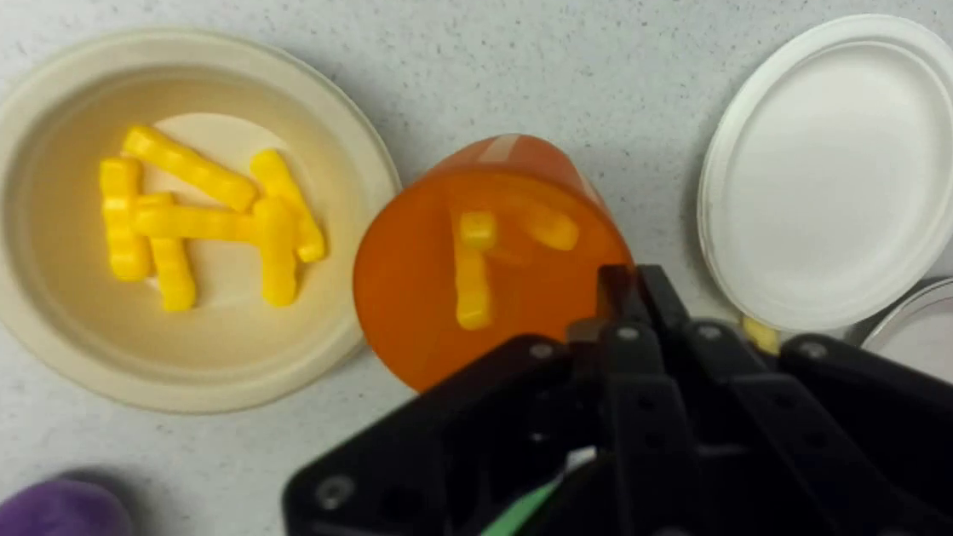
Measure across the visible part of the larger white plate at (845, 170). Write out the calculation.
Real span ≈ 18.3 cm
Opposite edges: (763, 324), (913, 22)
Span in the image = √((913 - 763)² + (324 - 22)²) = 337 px
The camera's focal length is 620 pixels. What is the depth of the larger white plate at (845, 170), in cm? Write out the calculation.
Depth = focal length · real span / span in the image = 620 · 18.3 / 337 = 33.7 cm
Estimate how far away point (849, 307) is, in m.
0.395
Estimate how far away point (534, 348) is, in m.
0.120
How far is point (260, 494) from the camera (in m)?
0.329
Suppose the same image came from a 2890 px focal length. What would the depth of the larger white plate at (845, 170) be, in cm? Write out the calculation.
Depth = focal length · real span / span in the image = 2890 · 18.3 / 337 = 156.9 cm
